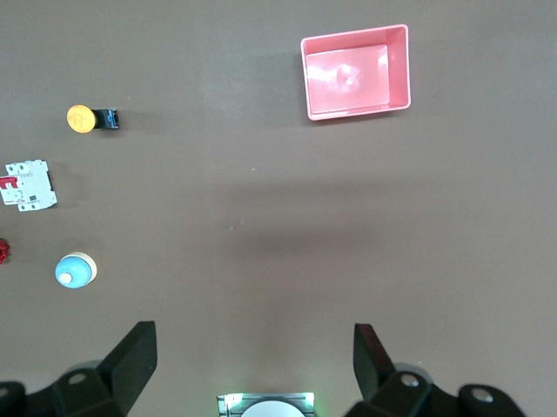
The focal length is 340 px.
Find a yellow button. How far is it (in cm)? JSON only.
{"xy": [82, 121], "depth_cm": 47.5}
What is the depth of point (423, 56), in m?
0.519
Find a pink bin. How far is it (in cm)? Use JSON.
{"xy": [357, 73], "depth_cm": 52.4}
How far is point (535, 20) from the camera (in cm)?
50.3
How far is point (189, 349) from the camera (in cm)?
65.6
